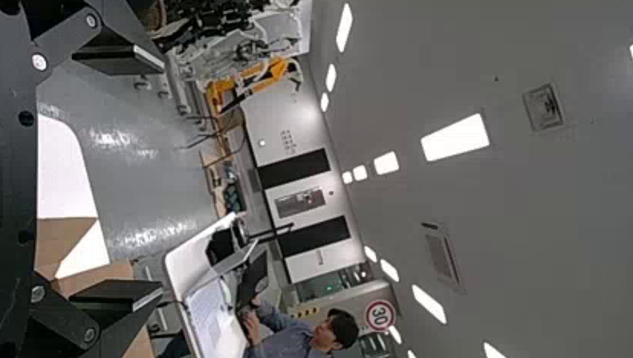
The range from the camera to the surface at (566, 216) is 2.1 m.
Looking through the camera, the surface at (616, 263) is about 1.9 m away.
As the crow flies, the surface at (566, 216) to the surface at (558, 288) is 0.6 m.
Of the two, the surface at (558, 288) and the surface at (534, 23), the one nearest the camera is the surface at (534, 23).
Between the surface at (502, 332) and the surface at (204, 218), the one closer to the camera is the surface at (502, 332).
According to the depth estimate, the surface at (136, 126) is 3.0 m from the camera.
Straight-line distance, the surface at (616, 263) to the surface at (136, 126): 3.6 m.
